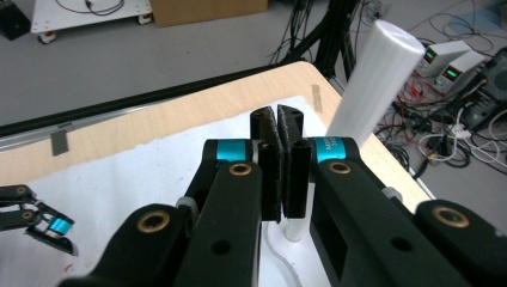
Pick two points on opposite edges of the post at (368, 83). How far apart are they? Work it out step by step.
Actual size ~ 1.9 cm
Opposite edges: (350, 75), (395, 95)
Size in the image = sqrt((395 - 350)**2 + (95 - 75)**2) = 49 px
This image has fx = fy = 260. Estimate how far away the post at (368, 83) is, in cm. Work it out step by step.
Distance from the camera = focal length * actual size / size in the image = 260 * 1.9 / 49 = 10.1 cm
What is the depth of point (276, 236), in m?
0.287
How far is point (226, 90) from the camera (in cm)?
45.7
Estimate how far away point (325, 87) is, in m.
0.466
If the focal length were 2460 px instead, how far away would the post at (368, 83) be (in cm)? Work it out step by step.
Distance from the camera = focal length * actual size / size in the image = 2460 * 1.9 / 49 = 95.4 cm
